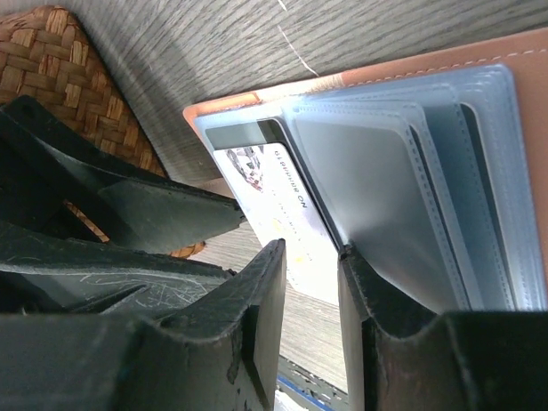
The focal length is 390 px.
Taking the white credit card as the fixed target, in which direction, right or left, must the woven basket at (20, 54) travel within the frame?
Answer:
Right
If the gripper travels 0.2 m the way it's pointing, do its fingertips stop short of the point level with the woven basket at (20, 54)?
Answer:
No
